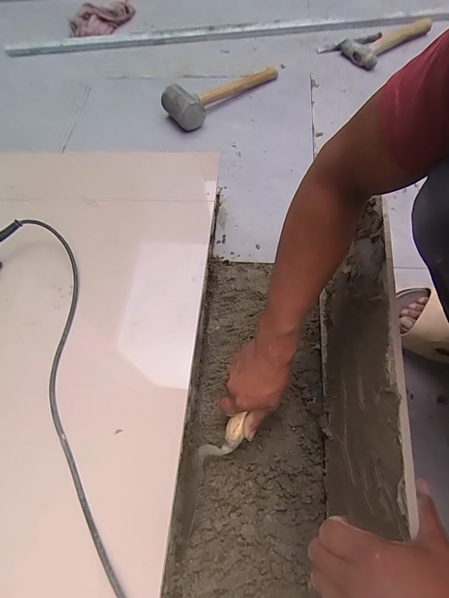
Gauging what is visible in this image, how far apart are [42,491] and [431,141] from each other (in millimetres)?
541

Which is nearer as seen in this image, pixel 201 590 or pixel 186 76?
pixel 201 590

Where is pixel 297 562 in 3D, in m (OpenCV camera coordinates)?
(0.095, 0.339, 0.441)

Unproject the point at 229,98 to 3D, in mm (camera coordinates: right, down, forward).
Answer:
(14, -501, 868)

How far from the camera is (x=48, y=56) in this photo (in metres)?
0.852

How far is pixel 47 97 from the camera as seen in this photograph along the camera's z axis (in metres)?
0.882

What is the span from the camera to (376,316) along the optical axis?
0.401 meters

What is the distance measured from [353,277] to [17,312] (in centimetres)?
49.2

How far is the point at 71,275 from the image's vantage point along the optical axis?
0.544 metres

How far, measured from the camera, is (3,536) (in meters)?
0.381

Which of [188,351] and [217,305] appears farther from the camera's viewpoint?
[217,305]

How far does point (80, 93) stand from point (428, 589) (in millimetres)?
1100

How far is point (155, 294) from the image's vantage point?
51.9 centimetres

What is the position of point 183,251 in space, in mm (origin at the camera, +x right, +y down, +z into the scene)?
(-65, -75, 552)

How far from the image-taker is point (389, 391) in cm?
34.7

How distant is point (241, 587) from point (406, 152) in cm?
53.0

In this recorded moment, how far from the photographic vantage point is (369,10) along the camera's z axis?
1186mm

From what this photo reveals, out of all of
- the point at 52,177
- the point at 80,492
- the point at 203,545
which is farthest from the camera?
the point at 52,177

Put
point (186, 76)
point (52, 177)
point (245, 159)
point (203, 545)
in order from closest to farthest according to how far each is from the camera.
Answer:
point (203, 545)
point (52, 177)
point (245, 159)
point (186, 76)

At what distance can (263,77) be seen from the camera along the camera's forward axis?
0.977 meters

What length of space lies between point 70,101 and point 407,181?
0.886m

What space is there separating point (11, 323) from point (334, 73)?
1.009 m
